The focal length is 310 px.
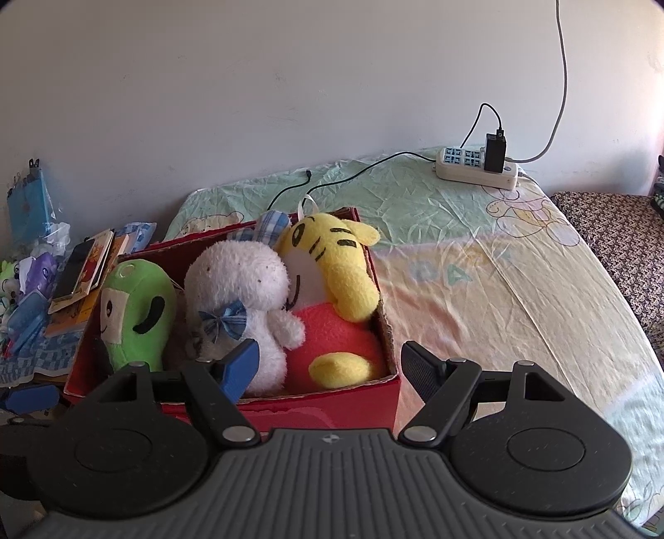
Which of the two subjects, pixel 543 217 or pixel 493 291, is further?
pixel 543 217

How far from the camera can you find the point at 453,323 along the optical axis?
0.342 meters

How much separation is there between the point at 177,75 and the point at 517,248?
0.707 metres

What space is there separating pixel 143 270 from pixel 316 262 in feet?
0.496

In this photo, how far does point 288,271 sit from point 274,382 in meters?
0.093

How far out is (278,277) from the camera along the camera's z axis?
21.4cm

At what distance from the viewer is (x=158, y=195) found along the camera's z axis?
0.676 metres

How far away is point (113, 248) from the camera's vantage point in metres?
0.574

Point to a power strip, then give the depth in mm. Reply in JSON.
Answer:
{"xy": [477, 168], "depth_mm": 518}

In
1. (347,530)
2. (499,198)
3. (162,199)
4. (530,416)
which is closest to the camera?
(347,530)

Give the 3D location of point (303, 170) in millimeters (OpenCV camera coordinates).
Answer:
(-65, -216, 654)

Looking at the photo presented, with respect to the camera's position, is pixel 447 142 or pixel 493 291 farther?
pixel 447 142

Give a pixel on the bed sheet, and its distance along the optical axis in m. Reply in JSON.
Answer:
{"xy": [477, 282], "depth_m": 0.379}

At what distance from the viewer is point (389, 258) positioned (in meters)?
0.430

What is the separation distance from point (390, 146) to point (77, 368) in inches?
27.23

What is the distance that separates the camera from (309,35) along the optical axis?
1.532 ft

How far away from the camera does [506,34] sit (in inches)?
17.72

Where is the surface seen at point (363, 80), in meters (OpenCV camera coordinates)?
(0.062, -0.385, 0.544)

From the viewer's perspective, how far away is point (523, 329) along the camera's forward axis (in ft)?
1.042
